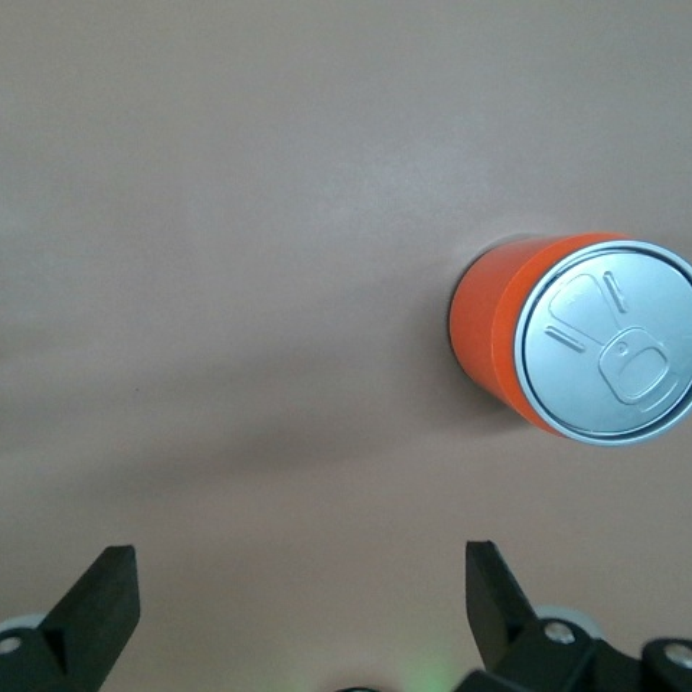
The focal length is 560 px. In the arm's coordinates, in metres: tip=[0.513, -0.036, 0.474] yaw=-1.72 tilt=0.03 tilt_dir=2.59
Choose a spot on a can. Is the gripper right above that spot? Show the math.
Can: pixel (590, 330)
Where the gripper would land: (330, 343)
Offset right in the image ~ 0.205 m
Offset up in the image ~ 0.033 m
Image right, in the arm's axes = (cos(yaw), sin(yaw)) = (cos(-1.72), sin(-1.72)) = (-0.149, -0.989)
Image up, in the arm's axes = (-sin(yaw), cos(yaw)) = (0.989, -0.149)
Move = offset right * image right + offset up * image up = 0.205 * (-0.149, -0.989) + 0.033 * (0.989, -0.149) = (0.002, -0.208) m
New position = tip + move = (0.513, -0.036) + (0.002, -0.208) = (0.515, -0.244) m
Distance to move = sqrt(0.002**2 + (-0.208)**2) = 0.208 m
Lined up (within 0.02 m)? 0.208 >= 0.02, so no
